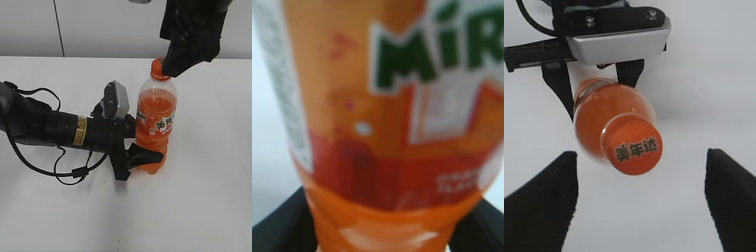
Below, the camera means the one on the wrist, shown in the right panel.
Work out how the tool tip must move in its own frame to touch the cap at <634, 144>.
0.4 centimeters to the left, 0.6 centimeters up, 1.3 centimeters forward
